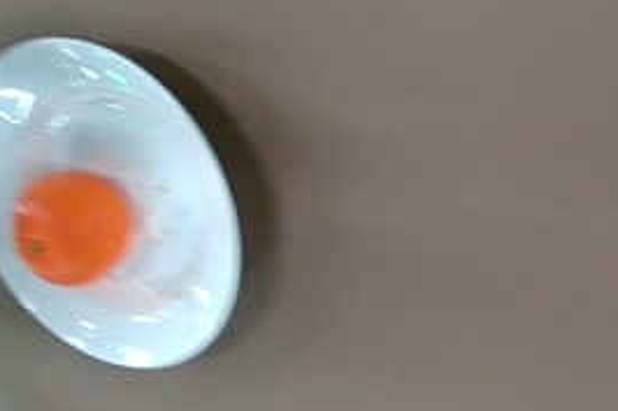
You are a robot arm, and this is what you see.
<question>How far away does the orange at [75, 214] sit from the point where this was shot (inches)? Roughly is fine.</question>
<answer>approximately 22 in</answer>
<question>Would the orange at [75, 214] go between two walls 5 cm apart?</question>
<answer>no</answer>
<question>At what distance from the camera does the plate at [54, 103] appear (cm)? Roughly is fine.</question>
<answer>approximately 58 cm</answer>
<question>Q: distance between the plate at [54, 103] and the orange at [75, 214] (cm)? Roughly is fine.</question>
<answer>approximately 8 cm</answer>
